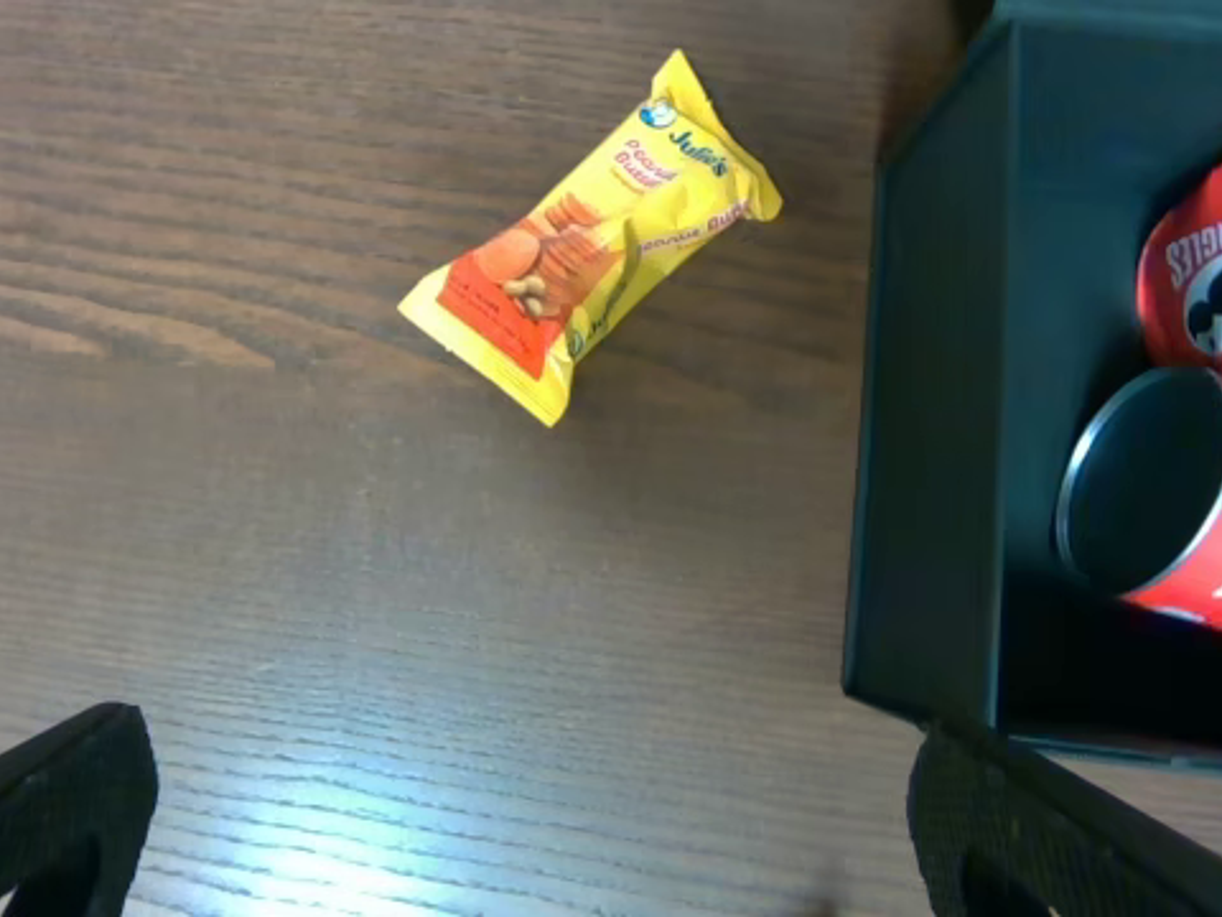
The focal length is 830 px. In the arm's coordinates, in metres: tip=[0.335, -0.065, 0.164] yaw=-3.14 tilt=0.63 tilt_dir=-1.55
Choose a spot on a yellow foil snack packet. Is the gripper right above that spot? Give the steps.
Yellow foil snack packet: at (528, 301)
Spot straight below the gripper: (527, 657)
Gap right in the picture ≈ -0.001 m
Gap up in the picture ≈ 0.109 m
Picture right, in the arm's axes = (cos(yaw), sin(yaw)) = (cos(-3.14), sin(-3.14)) = (-1.000, -0.002)
Picture up, in the arm's axes = (-sin(yaw), cos(yaw)) = (0.002, -1.000)
Move = gap right * picture right + gap up * picture up = -0.001 * (-1.000, -0.002) + 0.109 * (0.002, -1.000) = (0.001, -0.109) m
Target = tip + move = (0.335, -0.065) + (0.001, -0.109) = (0.336, -0.174) m
Length of the move = sqrt(0.001^2 + (-0.109)^2) = 0.109 m
Lined up (within 0.02 m)? 0.109 >= 0.02, so no
